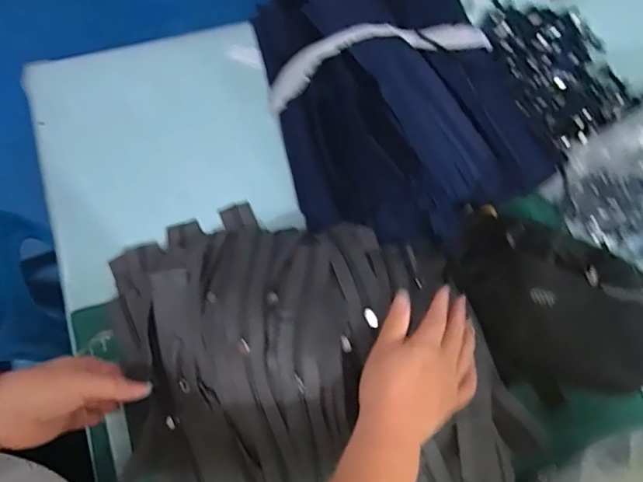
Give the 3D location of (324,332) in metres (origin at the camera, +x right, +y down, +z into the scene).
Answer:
(0.002, 0.082, 0.445)

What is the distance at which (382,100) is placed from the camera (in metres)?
0.549

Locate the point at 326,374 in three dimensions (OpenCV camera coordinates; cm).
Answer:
(0.4, 11.6, 43.1)

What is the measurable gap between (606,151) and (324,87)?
12.91 inches

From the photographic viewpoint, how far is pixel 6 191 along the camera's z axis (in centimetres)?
183.1

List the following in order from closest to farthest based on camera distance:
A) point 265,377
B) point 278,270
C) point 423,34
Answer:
point 265,377, point 278,270, point 423,34

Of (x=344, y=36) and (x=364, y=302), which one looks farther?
(x=344, y=36)

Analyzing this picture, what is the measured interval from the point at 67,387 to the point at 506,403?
41.6 cm

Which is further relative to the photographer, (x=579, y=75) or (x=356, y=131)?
(x=579, y=75)

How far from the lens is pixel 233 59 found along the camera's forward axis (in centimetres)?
65.7

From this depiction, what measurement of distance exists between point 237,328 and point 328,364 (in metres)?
0.095

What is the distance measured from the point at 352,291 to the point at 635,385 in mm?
336

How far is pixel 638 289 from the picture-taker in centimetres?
54.7

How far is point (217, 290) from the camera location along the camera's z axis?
505 millimetres

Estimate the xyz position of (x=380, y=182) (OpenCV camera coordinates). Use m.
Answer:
(0.069, -0.068, 0.571)

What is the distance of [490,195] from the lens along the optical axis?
0.588m

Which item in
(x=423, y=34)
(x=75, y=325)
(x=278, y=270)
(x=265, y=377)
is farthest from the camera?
(x=423, y=34)

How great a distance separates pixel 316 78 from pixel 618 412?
0.506 metres

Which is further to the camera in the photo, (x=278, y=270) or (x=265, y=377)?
(x=278, y=270)

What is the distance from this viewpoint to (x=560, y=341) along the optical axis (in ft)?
1.696

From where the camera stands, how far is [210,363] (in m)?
0.504

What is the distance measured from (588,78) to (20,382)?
72.9 cm

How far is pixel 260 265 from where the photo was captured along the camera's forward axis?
1.683 ft
